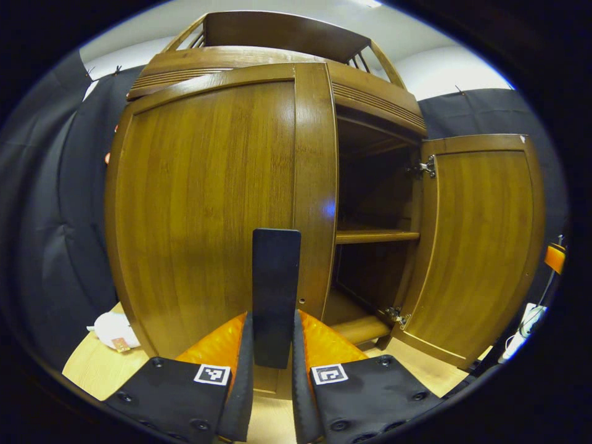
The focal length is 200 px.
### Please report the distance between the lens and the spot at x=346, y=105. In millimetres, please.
254mm

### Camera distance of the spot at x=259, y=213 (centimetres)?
16.8cm

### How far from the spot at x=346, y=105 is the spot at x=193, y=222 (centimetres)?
29.0cm

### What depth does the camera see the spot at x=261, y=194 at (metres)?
0.167m

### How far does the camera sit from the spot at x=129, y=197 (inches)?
6.6in

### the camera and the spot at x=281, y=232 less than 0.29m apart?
yes

